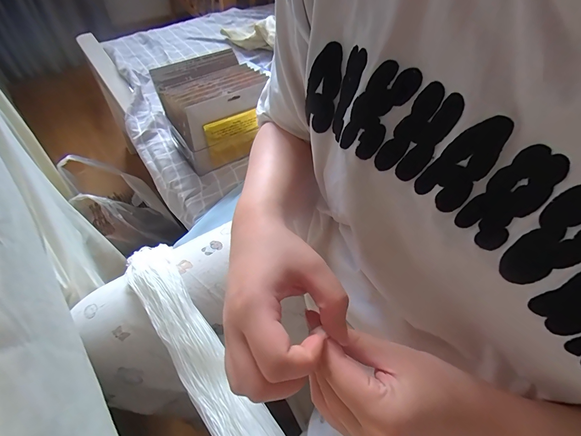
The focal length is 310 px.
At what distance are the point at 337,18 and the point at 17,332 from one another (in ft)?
0.936

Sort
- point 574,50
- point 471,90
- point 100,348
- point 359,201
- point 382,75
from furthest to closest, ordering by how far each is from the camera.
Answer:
point 100,348 → point 359,201 → point 382,75 → point 471,90 → point 574,50

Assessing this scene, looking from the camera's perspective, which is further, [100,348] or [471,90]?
[100,348]

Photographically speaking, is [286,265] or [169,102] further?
[169,102]

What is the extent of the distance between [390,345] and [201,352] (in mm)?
196

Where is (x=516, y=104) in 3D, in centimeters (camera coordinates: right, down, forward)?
(12.5, -6.3, 17.4)

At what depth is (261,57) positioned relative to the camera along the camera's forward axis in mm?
981

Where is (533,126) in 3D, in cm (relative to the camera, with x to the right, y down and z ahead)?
(13.3, -5.0, 17.1)

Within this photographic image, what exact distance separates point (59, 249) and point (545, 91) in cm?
55.7

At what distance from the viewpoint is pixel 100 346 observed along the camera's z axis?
0.339 m

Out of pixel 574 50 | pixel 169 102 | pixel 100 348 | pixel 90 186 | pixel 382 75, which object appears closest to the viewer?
pixel 574 50

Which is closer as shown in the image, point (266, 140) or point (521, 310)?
point (521, 310)

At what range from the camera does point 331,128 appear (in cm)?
27.4

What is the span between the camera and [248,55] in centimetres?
98.0

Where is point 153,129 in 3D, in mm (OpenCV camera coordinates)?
(-316, -204, 726)

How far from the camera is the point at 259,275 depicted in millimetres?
207

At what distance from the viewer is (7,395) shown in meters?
0.146

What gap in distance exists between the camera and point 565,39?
0.152 meters

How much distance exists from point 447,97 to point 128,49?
103.9 cm

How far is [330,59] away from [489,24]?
108 mm

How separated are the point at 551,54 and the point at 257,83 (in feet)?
1.760

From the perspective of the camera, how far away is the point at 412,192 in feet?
0.762

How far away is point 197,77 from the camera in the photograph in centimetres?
65.7
